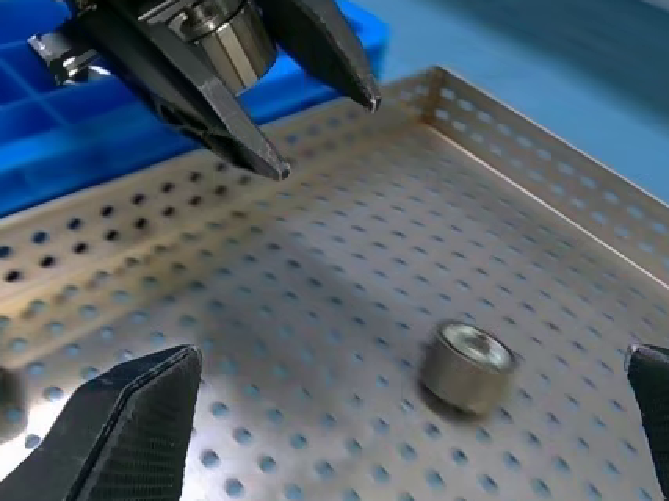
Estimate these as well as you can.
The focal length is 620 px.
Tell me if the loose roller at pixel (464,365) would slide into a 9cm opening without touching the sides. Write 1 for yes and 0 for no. 1
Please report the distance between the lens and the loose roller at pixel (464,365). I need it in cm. ~24.4cm
